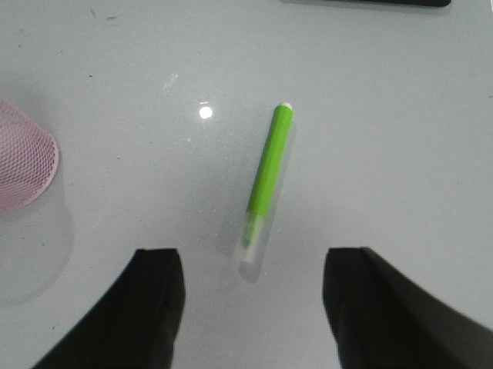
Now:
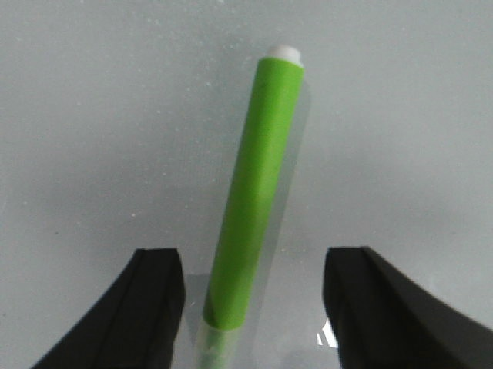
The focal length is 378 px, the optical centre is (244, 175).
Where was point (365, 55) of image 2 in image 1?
[319, 113]
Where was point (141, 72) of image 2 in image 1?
[223, 117]
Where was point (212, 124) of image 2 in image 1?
[253, 137]
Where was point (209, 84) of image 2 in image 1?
[253, 122]
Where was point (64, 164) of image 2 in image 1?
[183, 153]
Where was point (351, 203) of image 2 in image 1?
[315, 171]
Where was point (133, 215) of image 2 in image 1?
[213, 175]
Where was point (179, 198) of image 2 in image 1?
[236, 168]
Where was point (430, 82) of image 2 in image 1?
[347, 124]
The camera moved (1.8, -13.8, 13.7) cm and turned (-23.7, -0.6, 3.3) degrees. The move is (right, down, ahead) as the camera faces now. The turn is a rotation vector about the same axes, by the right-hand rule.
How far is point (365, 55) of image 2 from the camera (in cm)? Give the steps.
In image 1: (319, 113)
Lens distortion: small
Without the rotation = (319, 113) rotated by (23.7, 0.6, -3.3) degrees = (328, -77)
Shift in y = -77 - 55 = -132 px
Pixels from centre = -77 - 175 = -252 px
Depth = (focal length * move down - pixels from centre * move ahead) / shift = (378 * (-13.8) - (-252) * 13.7) / (-132) = (-5216.4 - (-3452.4)) / (-132) = -1764 / (-132) = 13.4 cm
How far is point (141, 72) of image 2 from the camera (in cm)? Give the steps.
In image 1: (223, 117)
Lens distortion: small
Without the rotation = (223, 117) rotated by (23.7, 0.6, -3.3) degrees = (215, -63)
Shift in y = -63 - 72 = -135 px
Pixels from centre = -63 - 175 = -238 px
Depth = (focal length * move down - pixels from centre * move ahead) / shift = (378 * (-13.8) - (-238) * 13.7) / (-135) = (-5216.4 - (-3260.6)) / (-135) = -1955.8 / (-135) = 14.5 cm
